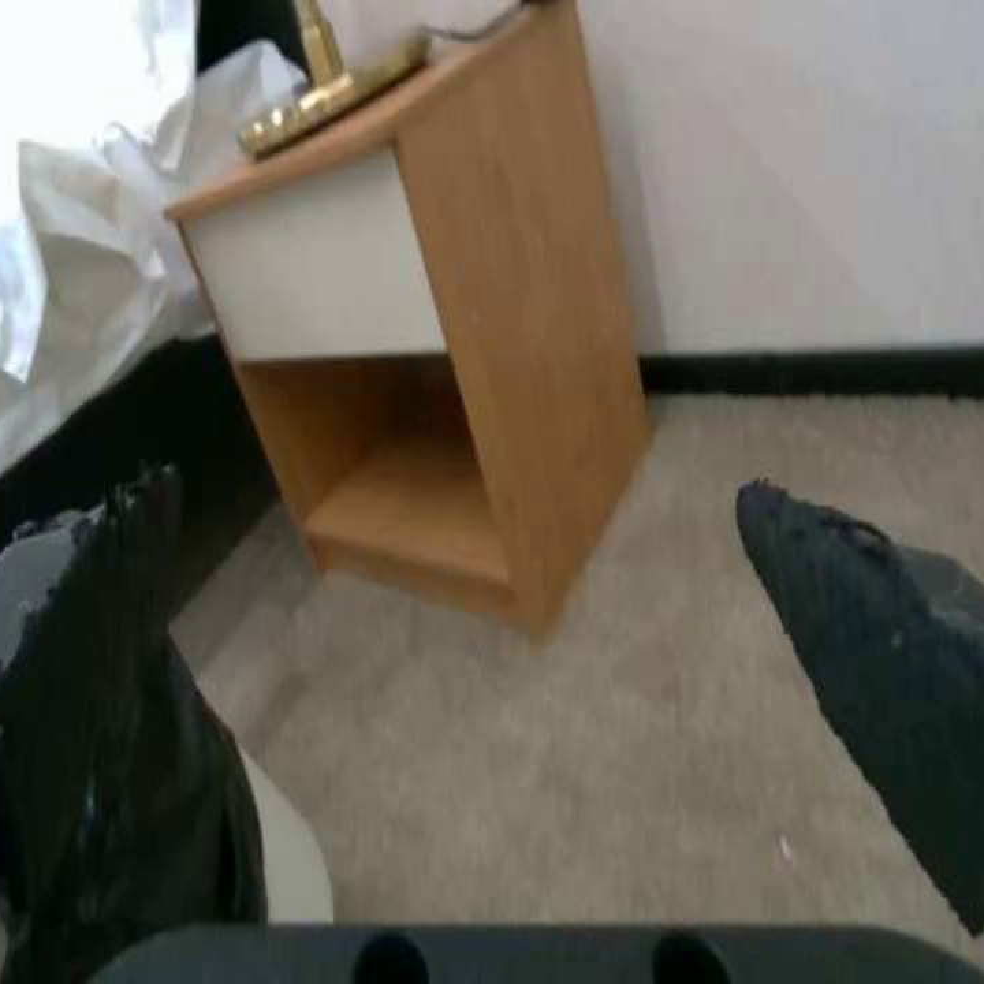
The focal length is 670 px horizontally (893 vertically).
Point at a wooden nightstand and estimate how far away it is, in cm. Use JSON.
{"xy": [414, 282], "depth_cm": 61.1}
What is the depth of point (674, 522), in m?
0.790
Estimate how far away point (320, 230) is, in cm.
64.6
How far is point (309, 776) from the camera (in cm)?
75.4
